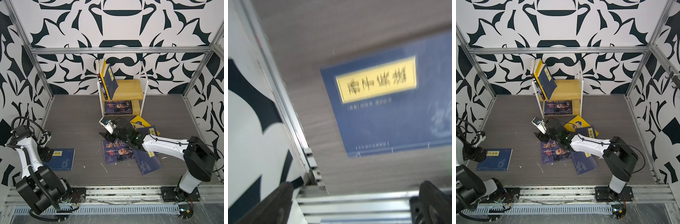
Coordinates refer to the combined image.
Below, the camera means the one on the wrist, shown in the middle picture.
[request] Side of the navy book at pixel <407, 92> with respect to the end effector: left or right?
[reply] right
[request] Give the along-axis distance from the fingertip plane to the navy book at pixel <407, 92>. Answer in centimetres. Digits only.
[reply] 9.0
